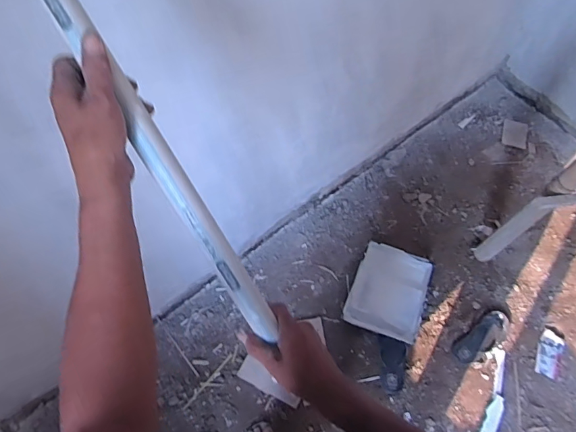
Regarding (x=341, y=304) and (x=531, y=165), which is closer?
(x=341, y=304)

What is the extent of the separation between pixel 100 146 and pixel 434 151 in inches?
73.86

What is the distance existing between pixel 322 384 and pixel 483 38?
175.5cm

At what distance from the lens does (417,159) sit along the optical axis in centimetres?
201.5

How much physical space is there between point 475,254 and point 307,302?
726 millimetres

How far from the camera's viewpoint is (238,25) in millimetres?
940

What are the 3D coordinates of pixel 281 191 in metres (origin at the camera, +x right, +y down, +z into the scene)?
(-0.021, -0.088, 1.553)

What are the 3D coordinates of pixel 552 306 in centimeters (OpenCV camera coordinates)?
(102.8, 35.0, 163.1)

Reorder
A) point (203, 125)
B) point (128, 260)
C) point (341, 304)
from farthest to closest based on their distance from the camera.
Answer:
point (341, 304)
point (203, 125)
point (128, 260)

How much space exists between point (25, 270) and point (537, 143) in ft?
7.017

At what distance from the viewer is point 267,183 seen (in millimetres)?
1469

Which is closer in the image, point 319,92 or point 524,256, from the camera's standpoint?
point 319,92

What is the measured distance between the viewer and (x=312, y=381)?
511 mm

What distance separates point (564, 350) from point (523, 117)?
1.177m

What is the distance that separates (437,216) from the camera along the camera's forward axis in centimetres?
183.8

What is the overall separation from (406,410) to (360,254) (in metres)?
0.590

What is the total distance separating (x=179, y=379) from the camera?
147.5 cm

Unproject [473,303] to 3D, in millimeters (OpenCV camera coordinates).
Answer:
(718, 340, 1646)

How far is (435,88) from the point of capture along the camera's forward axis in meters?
1.852

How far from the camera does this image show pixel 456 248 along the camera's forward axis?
174.8cm

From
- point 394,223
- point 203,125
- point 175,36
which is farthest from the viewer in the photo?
point 394,223

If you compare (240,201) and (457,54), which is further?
(457,54)

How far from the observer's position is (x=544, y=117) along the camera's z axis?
82.85 inches
